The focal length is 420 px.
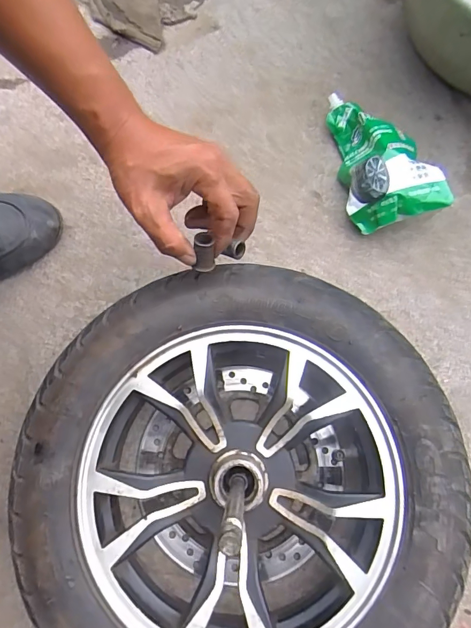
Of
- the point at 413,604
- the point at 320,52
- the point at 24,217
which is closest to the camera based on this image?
the point at 413,604

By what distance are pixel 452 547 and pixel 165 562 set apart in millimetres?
270

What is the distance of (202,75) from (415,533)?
58.5 cm

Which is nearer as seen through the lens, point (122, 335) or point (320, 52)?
point (122, 335)

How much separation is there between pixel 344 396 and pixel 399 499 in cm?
9.2

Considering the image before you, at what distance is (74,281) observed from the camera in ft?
1.625

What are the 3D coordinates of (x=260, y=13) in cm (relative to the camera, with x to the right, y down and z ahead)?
(3.6, -42.3, 58.5)

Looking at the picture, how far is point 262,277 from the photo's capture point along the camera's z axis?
15.30 inches

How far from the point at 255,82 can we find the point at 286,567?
22.88 inches

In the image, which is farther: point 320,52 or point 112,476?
point 320,52

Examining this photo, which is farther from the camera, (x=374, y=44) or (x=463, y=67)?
(x=374, y=44)

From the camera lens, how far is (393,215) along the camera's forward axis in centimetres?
46.6

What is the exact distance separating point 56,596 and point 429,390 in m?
0.347

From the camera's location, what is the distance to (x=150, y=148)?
0.323 meters

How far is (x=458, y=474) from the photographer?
1.128ft

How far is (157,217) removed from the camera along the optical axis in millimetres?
332

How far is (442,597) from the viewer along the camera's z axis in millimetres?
322

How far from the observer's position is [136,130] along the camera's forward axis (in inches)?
12.75

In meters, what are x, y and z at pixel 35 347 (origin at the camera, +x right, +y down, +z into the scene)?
(-0.230, 0.039, 0.476)

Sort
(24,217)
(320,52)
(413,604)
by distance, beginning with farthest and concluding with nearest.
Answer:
(320,52), (24,217), (413,604)

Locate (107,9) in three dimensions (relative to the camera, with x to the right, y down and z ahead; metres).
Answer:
(-0.182, -0.433, 0.592)

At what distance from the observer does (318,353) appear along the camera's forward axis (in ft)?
1.219

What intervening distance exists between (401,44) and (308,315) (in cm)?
43.8
